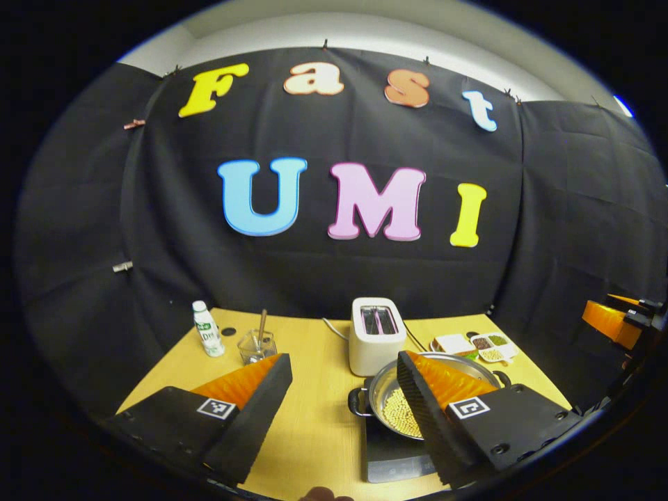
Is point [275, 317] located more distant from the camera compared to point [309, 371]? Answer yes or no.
yes
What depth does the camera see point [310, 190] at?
roughly 744 mm
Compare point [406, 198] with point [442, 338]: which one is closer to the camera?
point [442, 338]
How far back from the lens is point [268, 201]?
roughly 733 mm
